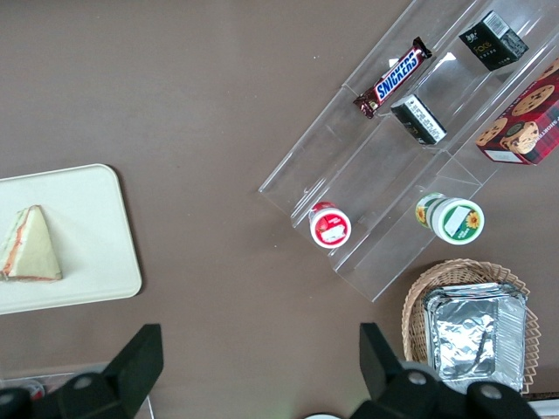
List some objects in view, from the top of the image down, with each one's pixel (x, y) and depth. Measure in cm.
1. chocolate bar: [372, 99]; 50.3 cm
2. small black box: [417, 119]; 43.6 cm
3. clear acrylic display stand: [373, 170]; 60.7 cm
4. white tray: [84, 210]; 63.0 cm
5. white plastic jar: [455, 221]; 38.9 cm
6. white plastic jar: [330, 228]; 41.2 cm
7. round wicker basket: [461, 271]; 62.8 cm

